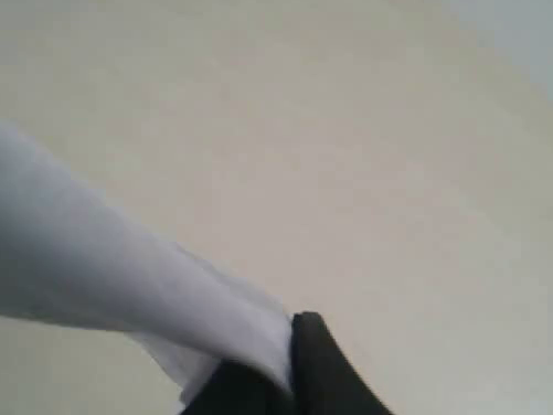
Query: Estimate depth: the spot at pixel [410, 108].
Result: 49.9 cm
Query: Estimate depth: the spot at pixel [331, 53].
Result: 48.0 cm
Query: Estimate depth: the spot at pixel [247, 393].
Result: 8.3 cm
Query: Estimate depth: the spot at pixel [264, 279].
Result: 41.1 cm
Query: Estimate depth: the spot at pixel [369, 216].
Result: 45.8 cm
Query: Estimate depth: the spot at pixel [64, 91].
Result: 38.6 cm
